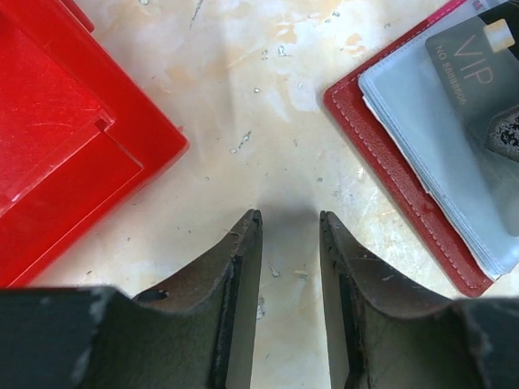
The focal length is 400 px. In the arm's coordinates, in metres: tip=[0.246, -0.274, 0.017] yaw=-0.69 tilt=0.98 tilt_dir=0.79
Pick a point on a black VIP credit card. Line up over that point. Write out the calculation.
Black VIP credit card: at (515, 52)
Going straight down, the gripper lands at: (287, 221)
Gap right in the picture ~ 0.086 m
Gap up in the picture ~ 0.065 m
Picture right, in the arm's axes = (cos(yaw), sin(yaw)) = (cos(-0.69), sin(-0.69)) = (0.771, -0.637)
Picture up, in the arm's axes = (-sin(yaw), cos(yaw)) = (0.637, 0.771)
Move = gap right * picture right + gap up * picture up = 0.086 * (0.771, -0.637) + 0.065 * (0.637, 0.771) = (0.108, -0.005) m
Target = tip + move = (0.246, -0.274) + (0.108, -0.005) = (0.354, -0.279) m
Length of the move = sqrt(0.108**2 + (-0.005)**2) = 0.108 m
Already lined up (within 0.02 m)? 0.108 >= 0.02, so no
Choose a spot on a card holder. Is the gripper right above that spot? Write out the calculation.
Card holder: at (365, 131)
Going straight down, the gripper lands at: (287, 221)
Gap right in the picture ~ 0.030 m
Gap up in the picture ~ 0.035 m
Picture right, in the arm's axes = (cos(yaw), sin(yaw)) = (cos(-0.69), sin(-0.69)) = (0.771, -0.637)
Picture up, in the arm's axes = (-sin(yaw), cos(yaw)) = (0.637, 0.771)
Move = gap right * picture right + gap up * picture up = 0.030 * (0.771, -0.637) + 0.035 * (0.637, 0.771) = (0.045, 0.008) m
Target = tip + move = (0.246, -0.274) + (0.045, 0.008) = (0.291, -0.266) m
Length of the move = sqrt(0.045**2 + 0.008**2) = 0.046 m
Lined up (within 0.02 m)? 0.046 >= 0.02, so no
